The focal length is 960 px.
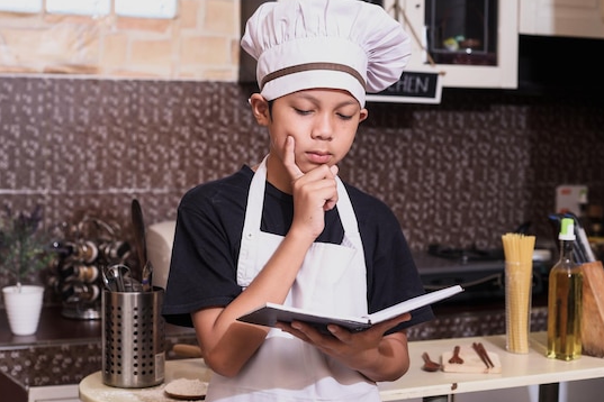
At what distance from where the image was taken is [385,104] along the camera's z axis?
3.18m

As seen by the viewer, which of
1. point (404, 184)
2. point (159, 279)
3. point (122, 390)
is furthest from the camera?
point (404, 184)

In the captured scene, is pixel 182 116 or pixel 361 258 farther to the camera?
pixel 182 116

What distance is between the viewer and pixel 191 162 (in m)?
2.95

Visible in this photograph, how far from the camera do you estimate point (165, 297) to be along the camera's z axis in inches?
58.4

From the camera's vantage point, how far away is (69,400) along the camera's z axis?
237 centimetres

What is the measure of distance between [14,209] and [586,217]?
1.99 meters

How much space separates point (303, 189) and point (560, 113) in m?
2.24

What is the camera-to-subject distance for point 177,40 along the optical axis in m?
2.90

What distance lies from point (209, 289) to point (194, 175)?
1.54 m

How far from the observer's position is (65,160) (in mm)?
2806

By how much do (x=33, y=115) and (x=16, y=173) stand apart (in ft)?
0.57

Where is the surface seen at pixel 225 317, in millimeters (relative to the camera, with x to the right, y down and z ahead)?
(-112, 170, 1411)

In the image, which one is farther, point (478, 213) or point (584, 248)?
point (478, 213)

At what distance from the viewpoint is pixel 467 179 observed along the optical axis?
3325 mm

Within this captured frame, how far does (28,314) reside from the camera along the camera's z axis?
2438mm

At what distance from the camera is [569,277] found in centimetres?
207

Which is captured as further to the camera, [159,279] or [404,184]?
[404,184]

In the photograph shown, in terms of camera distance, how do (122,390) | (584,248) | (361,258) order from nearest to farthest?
(361,258)
(122,390)
(584,248)

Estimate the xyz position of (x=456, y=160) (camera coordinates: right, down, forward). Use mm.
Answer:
(529, -141, 3301)

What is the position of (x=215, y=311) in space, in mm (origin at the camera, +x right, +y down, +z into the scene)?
(-129, 165, 1440)

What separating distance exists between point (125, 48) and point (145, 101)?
17cm

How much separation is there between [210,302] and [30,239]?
1364 millimetres
